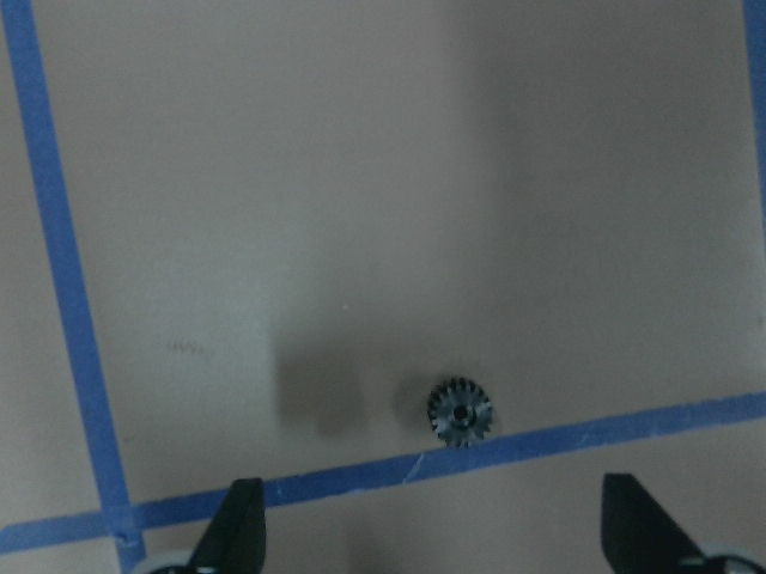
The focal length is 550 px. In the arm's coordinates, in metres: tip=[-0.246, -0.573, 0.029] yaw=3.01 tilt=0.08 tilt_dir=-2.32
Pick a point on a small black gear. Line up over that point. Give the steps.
Small black gear: pixel (459, 403)
Going straight down, the gripper lands at: (417, 446)
Gap right in the image ≈ 0.014 m
Gap up in the image ≈ 0.016 m
Image right, in the arm's axes = (cos(yaw), sin(yaw)) = (cos(3.01), sin(3.01)) = (-0.991, 0.131)
Image up, in the arm's axes = (-sin(yaw), cos(yaw)) = (-0.131, -0.991)
Move = gap right × image right + gap up × image up = 0.014 × (-0.991, 0.131) + 0.016 × (-0.131, -0.991) = (-0.016, -0.014) m
New position = tip + move = (-0.246, -0.573) + (-0.016, -0.014) = (-0.262, -0.587) m
Distance to move = √((-0.016)² + (-0.014)²) = 0.021 m
Lined up before moving (within 0.02 m)? 0.021 ≥ 0.02, so no
